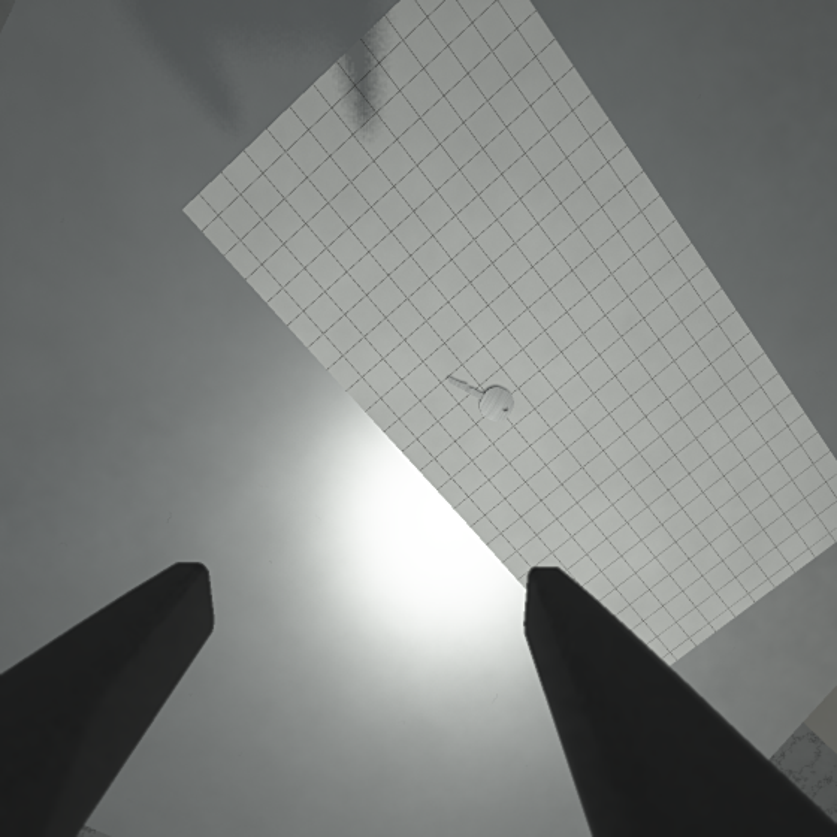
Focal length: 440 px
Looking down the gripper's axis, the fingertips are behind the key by 282 mm.
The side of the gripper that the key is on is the right.
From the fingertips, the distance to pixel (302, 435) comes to 294 mm.
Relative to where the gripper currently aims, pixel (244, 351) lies 131 mm to the left and 25 mm up.
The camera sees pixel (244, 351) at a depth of 356 mm.
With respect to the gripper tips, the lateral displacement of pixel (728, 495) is 290 mm to the right.
